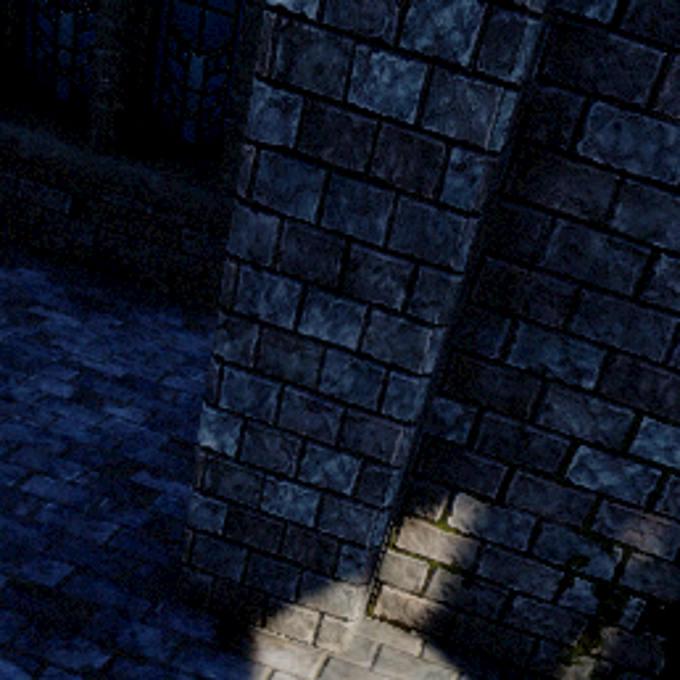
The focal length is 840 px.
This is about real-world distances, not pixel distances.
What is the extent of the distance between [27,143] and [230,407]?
422cm

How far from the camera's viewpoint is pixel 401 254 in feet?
9.42

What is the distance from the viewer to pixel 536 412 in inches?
126

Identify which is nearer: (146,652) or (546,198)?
(546,198)

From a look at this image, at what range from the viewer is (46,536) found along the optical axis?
12.4 feet

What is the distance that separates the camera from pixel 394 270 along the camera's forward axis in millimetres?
2894

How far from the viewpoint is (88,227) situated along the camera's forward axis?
6895mm

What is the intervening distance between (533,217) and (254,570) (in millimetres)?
1743

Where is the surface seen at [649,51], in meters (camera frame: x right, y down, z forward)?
(0.97, -0.86, 2.79)

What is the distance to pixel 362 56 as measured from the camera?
2.75m

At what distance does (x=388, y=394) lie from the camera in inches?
119

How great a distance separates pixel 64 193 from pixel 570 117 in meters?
4.85

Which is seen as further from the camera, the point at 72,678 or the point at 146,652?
the point at 146,652

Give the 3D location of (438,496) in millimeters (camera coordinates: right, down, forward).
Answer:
(415, 659, 3410)

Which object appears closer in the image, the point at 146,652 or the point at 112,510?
the point at 146,652

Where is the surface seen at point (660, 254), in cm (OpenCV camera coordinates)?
(111, -27, 293)

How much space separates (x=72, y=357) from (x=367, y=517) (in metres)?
2.95

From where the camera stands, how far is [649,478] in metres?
3.14

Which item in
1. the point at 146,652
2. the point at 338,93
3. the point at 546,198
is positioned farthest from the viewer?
the point at 146,652

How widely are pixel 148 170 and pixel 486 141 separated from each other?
14.0ft

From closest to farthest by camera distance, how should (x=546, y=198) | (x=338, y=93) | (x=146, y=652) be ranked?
(x=338, y=93), (x=546, y=198), (x=146, y=652)

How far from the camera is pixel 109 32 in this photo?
6.34m

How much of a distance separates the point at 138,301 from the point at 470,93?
438cm
